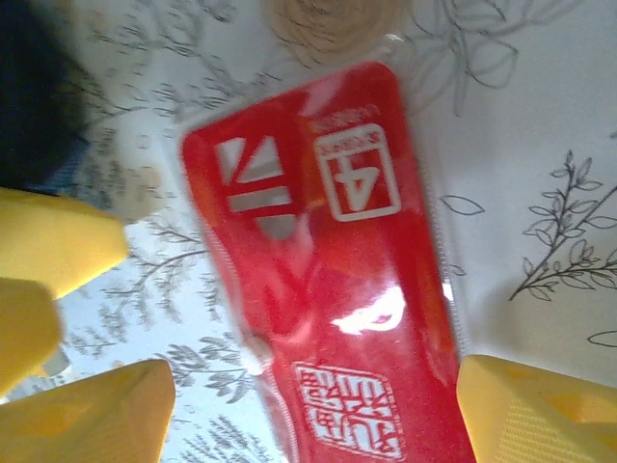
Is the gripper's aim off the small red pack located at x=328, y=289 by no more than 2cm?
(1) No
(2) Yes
2
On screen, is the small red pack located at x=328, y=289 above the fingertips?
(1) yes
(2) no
1
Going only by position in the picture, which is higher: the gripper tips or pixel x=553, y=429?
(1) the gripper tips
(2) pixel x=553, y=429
1
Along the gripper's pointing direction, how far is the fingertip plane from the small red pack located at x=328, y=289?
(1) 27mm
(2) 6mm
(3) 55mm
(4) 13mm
1
